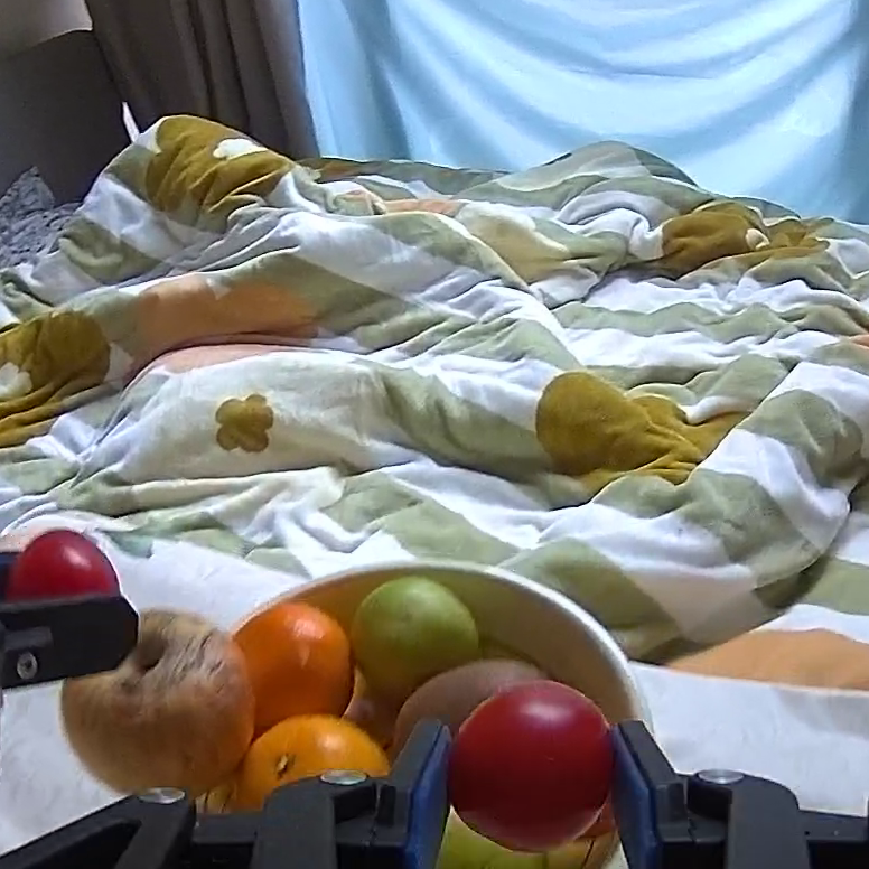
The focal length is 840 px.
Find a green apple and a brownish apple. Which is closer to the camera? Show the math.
Green apple: pixel (417, 627), depth ≈ 31.7 cm
Brownish apple: pixel (162, 706), depth ≈ 24.5 cm
Comparison: 24.5 < 31.7
Closer to the camera: brownish apple
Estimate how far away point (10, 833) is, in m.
0.305
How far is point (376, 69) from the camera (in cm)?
139.6
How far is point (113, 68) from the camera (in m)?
1.332
